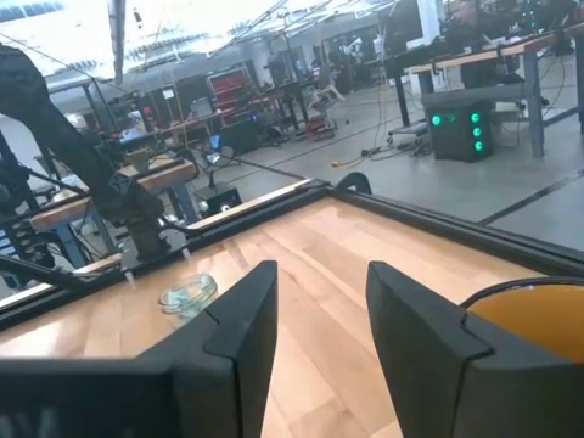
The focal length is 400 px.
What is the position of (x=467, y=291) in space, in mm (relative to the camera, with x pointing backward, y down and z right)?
(-387, 72, 174)

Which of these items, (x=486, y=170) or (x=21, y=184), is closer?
(x=21, y=184)

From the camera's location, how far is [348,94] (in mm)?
4839

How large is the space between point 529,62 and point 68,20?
4009 millimetres

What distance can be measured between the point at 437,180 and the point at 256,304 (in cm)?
324.5

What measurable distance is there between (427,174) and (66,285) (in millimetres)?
3088

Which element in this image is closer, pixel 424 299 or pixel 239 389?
pixel 239 389

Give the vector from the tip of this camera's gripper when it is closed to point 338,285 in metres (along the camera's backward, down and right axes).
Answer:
(-0.360, 0.061, 0.046)

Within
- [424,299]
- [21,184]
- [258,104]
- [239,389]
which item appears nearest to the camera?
[239,389]

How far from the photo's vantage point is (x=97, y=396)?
0.107 ft

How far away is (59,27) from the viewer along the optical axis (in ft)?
11.90

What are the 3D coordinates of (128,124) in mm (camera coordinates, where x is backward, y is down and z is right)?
(-3754, -914, -1586)

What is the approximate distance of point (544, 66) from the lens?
3379 millimetres

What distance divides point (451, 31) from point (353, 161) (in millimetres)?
1403

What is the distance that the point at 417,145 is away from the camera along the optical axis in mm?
3922

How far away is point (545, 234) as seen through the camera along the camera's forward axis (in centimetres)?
199.2

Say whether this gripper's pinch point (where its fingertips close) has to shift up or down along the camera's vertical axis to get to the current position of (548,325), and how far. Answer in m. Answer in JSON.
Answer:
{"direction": "down", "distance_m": 0.044}

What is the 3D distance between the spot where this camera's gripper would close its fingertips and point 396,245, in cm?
43.6

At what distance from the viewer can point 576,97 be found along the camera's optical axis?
3.36 meters

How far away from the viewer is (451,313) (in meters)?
0.07

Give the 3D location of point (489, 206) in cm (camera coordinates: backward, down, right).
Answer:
(-243.9, -8.0, 123.3)

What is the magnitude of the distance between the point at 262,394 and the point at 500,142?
4033 mm

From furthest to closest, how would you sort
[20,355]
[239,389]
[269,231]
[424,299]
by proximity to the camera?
[269,231], [20,355], [424,299], [239,389]

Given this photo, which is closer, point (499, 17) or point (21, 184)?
point (21, 184)

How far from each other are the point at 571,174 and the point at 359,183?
2.43 metres

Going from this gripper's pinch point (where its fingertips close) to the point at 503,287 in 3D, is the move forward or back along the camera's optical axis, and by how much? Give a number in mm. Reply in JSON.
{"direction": "forward", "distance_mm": 127}

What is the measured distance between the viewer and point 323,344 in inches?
14.76
